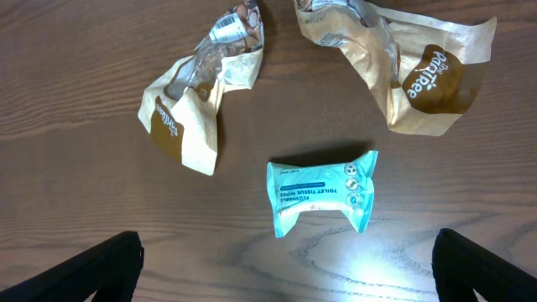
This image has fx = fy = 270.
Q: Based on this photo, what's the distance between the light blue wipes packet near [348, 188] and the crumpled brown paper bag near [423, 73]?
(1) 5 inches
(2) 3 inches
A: 1
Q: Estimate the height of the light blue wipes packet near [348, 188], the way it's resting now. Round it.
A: 2 inches.
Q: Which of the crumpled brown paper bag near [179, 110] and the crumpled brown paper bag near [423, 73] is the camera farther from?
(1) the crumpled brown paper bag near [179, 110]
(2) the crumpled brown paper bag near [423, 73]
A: 1
